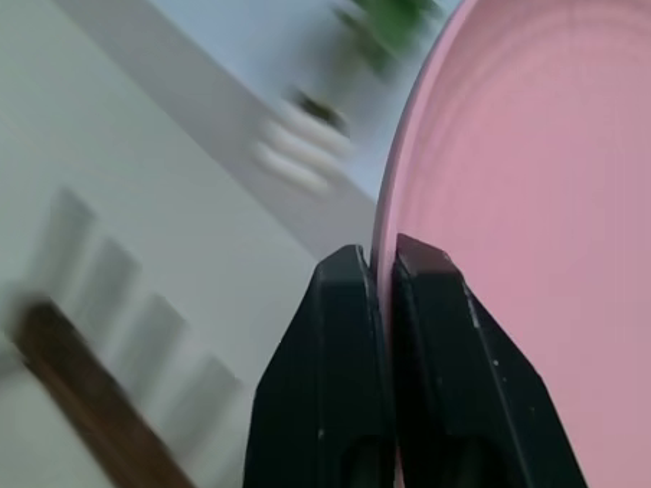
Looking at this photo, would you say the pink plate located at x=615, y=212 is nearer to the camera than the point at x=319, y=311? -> Nope.
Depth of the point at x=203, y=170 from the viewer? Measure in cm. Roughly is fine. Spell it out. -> Fifty-eight centimetres.
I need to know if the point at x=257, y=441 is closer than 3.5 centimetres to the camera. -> Nope.
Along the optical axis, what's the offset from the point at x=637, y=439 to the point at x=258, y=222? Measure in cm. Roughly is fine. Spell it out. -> Forty-one centimetres.
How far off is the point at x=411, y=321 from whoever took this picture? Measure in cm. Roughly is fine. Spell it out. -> Seven centimetres.
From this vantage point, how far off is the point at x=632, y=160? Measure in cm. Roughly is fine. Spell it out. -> Fifteen centimetres.
